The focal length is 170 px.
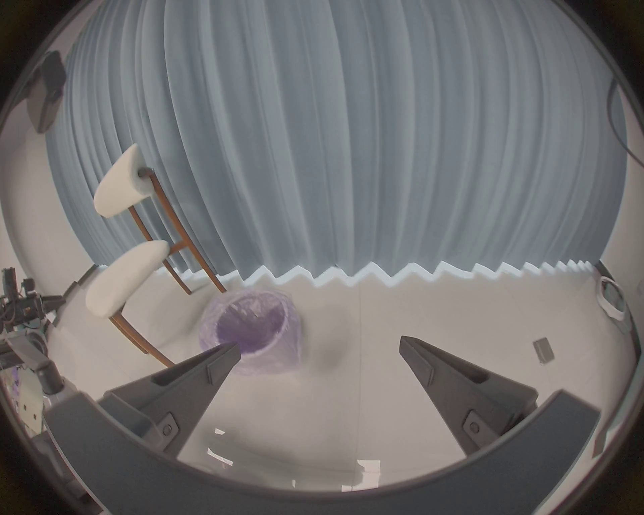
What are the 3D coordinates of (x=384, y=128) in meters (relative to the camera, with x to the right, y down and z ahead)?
(0.200, -0.409, 0.454)

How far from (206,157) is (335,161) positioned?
0.508 meters

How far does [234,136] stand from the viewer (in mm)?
487

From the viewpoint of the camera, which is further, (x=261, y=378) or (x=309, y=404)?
(x=261, y=378)

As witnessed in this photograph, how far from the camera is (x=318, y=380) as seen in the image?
0.500m

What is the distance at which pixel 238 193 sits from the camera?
27.35 inches

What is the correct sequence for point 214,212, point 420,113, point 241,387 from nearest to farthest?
1. point 420,113
2. point 241,387
3. point 214,212

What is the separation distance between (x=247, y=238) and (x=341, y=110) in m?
0.681

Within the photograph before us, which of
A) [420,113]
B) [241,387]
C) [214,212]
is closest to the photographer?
[420,113]

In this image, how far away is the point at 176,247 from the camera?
0.563 m

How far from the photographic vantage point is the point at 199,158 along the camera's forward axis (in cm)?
53.3

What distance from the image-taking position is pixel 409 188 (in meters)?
0.517

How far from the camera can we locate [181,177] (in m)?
0.599

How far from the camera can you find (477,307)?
0.577 m

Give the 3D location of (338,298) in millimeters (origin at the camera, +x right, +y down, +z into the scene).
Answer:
(80, 184, 766)

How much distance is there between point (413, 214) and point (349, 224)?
24.2cm

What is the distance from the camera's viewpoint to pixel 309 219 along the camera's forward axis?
0.659m

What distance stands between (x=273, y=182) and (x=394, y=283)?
2.287 feet

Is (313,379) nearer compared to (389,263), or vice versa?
(313,379)

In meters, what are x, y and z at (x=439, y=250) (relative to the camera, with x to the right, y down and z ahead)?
(0.515, -0.032, 0.667)

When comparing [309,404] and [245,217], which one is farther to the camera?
[245,217]

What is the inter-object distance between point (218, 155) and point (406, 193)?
0.735 metres

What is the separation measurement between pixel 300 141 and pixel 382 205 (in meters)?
0.372
